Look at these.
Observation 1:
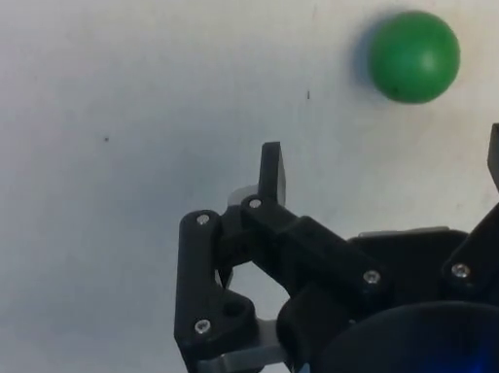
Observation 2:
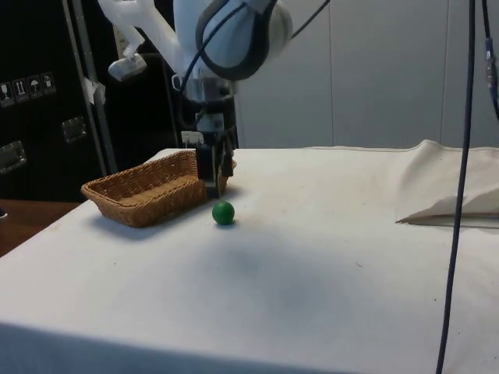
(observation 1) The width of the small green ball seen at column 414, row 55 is 4.3 cm.
